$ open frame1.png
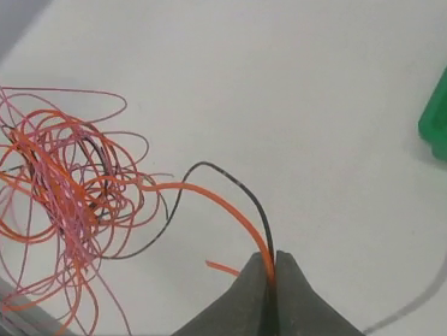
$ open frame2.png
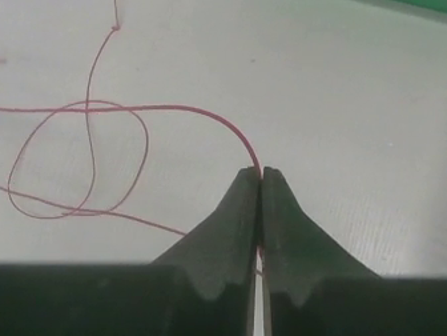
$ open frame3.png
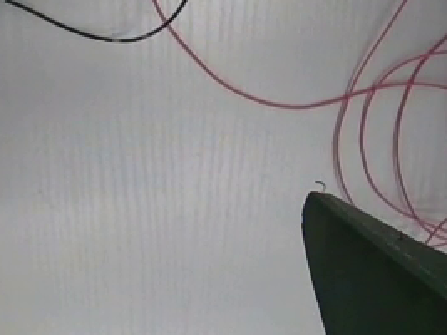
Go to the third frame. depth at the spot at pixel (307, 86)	28.4 centimeters
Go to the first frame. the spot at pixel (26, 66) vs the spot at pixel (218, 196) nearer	the spot at pixel (218, 196)
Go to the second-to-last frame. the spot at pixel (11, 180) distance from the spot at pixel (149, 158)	11.8 centimeters
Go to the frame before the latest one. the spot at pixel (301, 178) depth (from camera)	41.2 centimeters
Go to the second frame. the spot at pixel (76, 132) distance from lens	44.3 centimeters
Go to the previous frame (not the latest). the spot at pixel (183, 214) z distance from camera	42.2 centimeters
